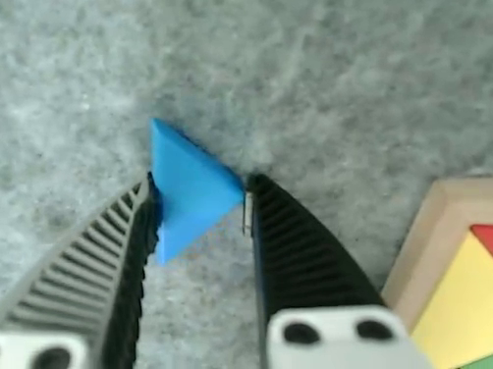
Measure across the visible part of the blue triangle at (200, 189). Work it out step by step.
Physical size ~ 2.1 cm
Endpoints: (159, 191), (242, 187)
Size in the image = sqrt((242 - 159)**2 + (191 - 187)**2) = 83 px
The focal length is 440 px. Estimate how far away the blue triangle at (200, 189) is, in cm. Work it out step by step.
Distance = focal length * physical size / size in the image = 440 * 2.1 / 83 = 11.1 cm
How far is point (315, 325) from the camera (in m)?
0.075
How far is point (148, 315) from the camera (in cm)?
15.3
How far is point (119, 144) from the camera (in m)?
0.110
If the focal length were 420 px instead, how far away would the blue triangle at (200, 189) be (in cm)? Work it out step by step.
Distance = focal length * physical size / size in the image = 420 * 2.1 / 83 = 10.6 cm
